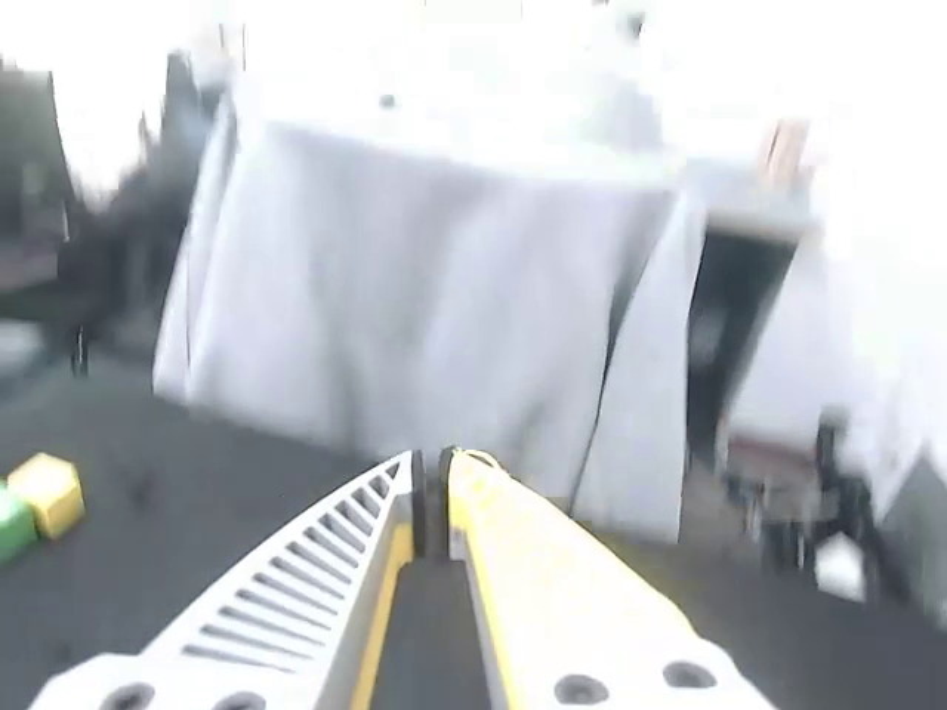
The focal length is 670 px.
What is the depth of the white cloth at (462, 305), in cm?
64.8
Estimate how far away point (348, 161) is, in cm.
59.0
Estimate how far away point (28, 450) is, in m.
0.525
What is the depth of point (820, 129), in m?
1.817
